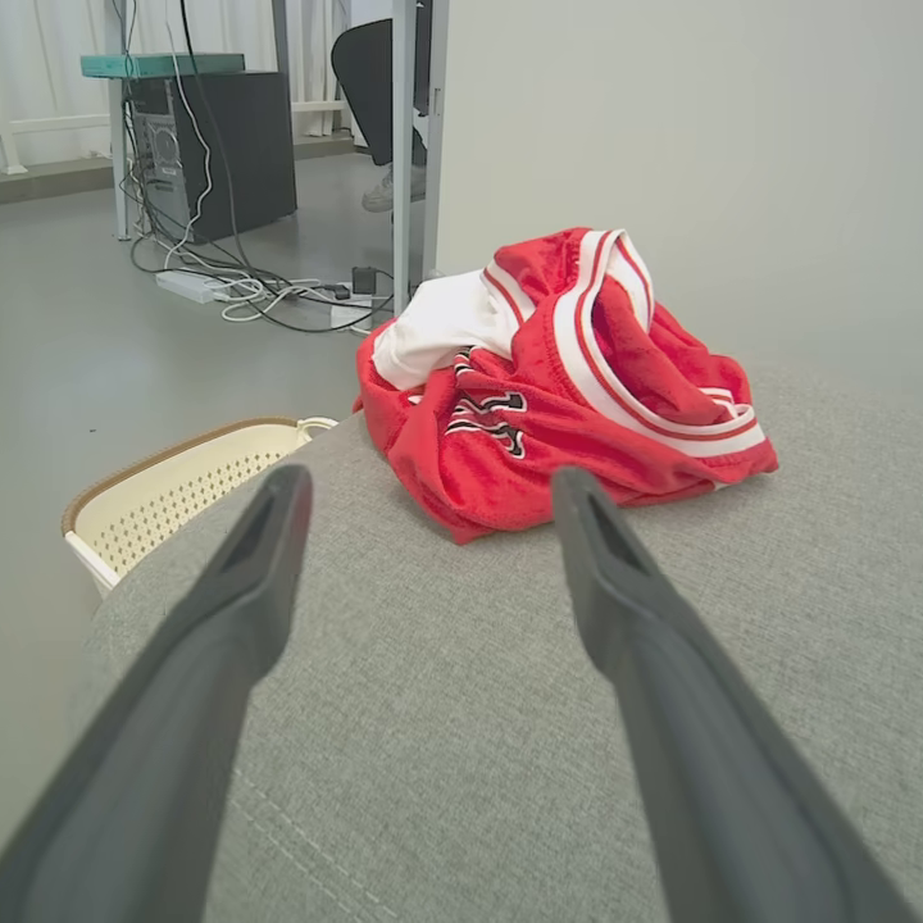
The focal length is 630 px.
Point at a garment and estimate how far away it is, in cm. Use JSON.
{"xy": [535, 373], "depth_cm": 29.7}
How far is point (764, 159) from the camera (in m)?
0.710
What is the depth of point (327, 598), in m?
0.255
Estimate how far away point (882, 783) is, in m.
0.192
